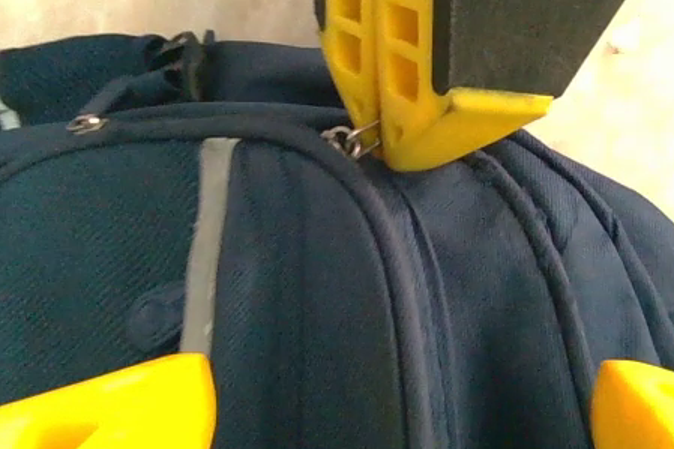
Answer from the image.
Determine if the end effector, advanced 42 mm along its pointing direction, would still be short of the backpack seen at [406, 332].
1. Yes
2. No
2.
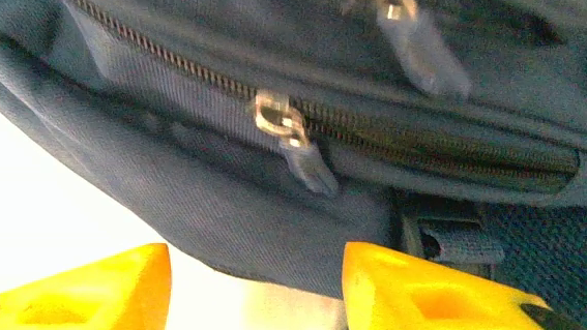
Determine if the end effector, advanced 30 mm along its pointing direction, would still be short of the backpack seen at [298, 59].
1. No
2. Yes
1.
